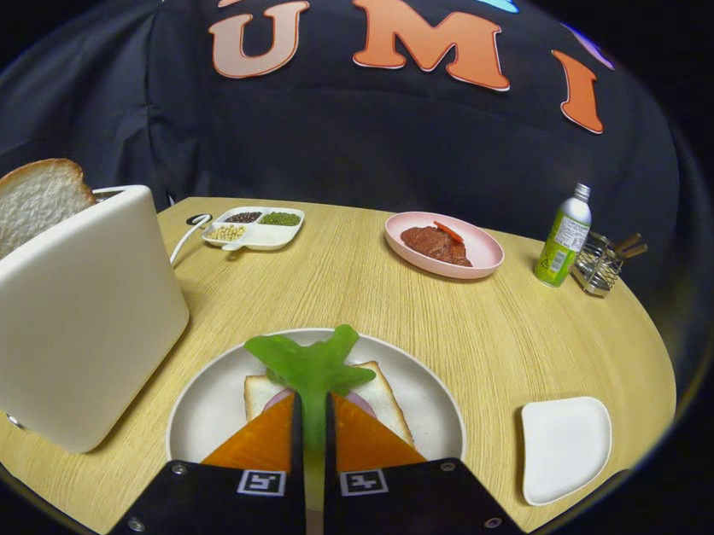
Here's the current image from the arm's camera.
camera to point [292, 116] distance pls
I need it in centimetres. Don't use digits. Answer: sixty-one centimetres
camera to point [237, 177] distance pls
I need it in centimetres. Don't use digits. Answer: seventy-six centimetres
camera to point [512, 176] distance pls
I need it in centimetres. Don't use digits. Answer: fifty-eight centimetres
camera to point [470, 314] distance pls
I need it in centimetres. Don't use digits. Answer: thirty-two centimetres
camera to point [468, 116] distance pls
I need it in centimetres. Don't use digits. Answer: fifty-two centimetres
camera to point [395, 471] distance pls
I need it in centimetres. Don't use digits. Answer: six centimetres
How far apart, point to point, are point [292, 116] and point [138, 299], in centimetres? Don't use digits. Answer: sixty-six centimetres
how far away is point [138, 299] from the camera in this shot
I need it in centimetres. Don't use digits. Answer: sixteen centimetres
